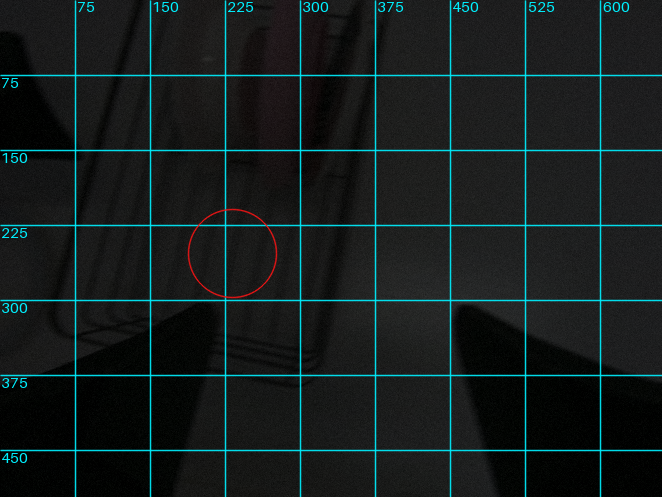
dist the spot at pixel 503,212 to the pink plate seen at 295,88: 0.274 metres.
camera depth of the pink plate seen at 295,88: 0.295 metres.
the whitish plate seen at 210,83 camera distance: 0.327 metres.
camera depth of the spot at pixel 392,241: 0.453 metres.
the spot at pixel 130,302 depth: 0.464 metres.
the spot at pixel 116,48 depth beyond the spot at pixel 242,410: 0.077 metres.
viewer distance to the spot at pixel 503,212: 0.450 metres.
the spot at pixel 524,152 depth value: 0.458 metres.
